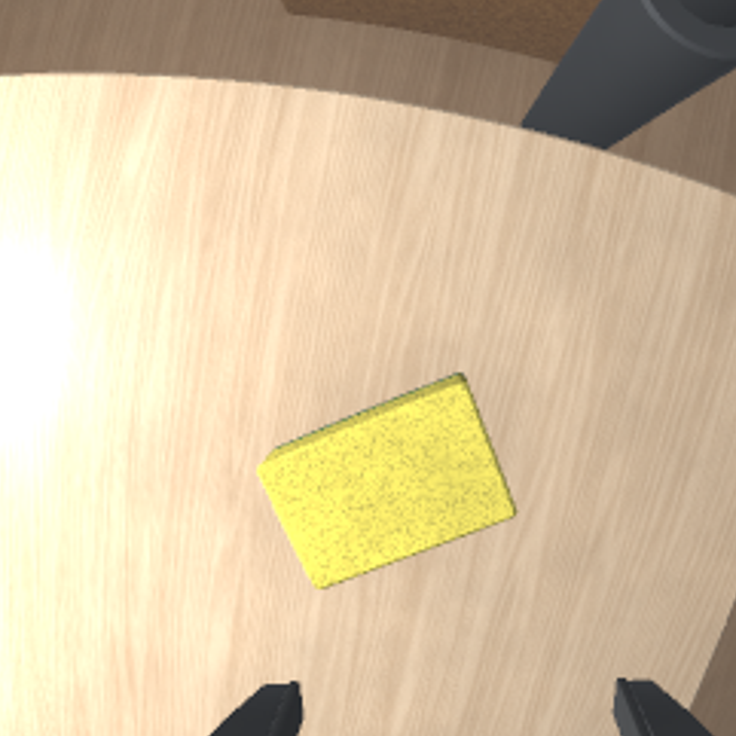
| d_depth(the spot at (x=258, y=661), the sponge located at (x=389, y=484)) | 0.061 meters |
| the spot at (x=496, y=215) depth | 0.357 meters |
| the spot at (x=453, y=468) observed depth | 0.338 meters |
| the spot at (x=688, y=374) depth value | 0.358 meters |
